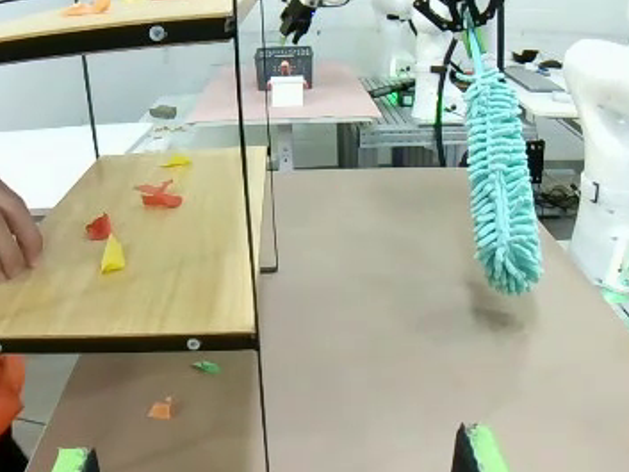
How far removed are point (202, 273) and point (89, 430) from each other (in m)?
0.20

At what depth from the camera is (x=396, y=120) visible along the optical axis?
2.18 meters

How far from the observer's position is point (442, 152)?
209.9 centimetres

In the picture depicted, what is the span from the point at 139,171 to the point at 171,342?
1.097 ft

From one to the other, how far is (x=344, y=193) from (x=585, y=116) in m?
0.43

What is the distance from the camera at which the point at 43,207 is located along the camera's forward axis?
3.378 ft

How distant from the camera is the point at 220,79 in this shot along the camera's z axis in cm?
266.8

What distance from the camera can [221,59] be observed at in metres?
3.47

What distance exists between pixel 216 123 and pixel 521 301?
158.0cm

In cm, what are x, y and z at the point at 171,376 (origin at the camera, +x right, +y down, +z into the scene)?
(-13.5, 13.5, 59.6)

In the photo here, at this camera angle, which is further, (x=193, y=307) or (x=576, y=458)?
(x=576, y=458)

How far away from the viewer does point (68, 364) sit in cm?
206.0

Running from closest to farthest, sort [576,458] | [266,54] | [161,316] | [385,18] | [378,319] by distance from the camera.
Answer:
[161,316] → [576,458] → [378,319] → [266,54] → [385,18]

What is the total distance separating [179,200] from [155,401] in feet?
0.61

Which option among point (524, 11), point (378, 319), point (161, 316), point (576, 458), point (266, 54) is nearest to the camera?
point (161, 316)

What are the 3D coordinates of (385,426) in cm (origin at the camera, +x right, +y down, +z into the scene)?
(6.3, 16.1, 53.2)

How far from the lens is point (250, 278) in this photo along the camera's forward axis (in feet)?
1.41

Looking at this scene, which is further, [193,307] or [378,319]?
[378,319]

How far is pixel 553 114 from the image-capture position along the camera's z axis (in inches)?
87.52

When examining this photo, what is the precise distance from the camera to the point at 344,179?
3.657 ft

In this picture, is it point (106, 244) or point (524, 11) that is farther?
point (524, 11)

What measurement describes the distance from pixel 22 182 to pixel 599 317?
1.03 metres

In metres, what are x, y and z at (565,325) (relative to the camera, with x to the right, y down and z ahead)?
(0.281, 0.095, 0.676)
